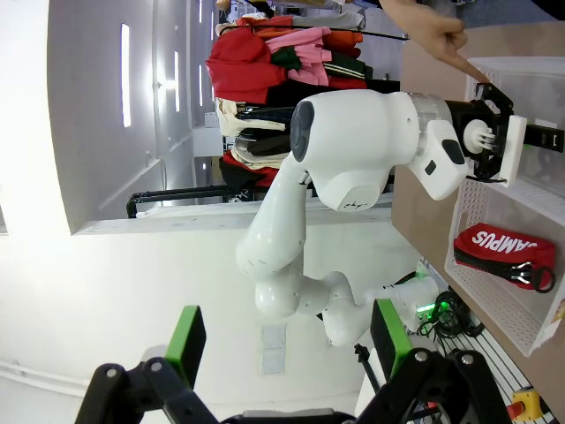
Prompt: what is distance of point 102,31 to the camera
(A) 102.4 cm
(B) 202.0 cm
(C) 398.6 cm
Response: B

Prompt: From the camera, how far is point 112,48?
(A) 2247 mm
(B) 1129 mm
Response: A

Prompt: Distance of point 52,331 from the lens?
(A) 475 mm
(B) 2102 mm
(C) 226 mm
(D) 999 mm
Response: B

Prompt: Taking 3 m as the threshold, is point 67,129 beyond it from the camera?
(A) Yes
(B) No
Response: B

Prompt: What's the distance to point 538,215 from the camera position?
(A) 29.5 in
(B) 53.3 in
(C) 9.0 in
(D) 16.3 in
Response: D

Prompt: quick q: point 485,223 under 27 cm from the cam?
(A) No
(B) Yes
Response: A

